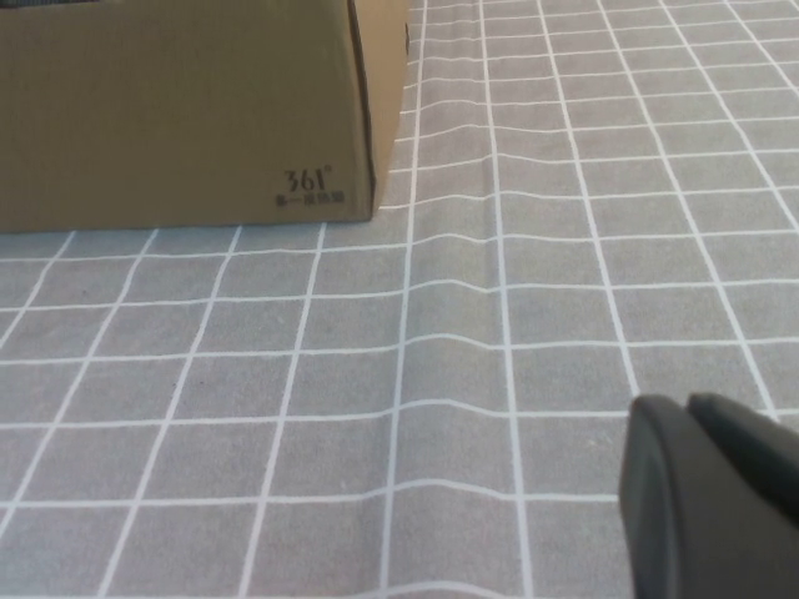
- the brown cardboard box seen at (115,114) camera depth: 0.37m
